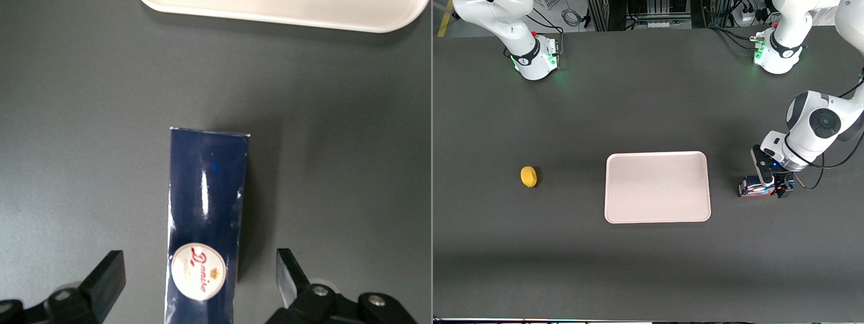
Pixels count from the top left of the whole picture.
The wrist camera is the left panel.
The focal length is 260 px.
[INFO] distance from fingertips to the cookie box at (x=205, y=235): 1.6 inches
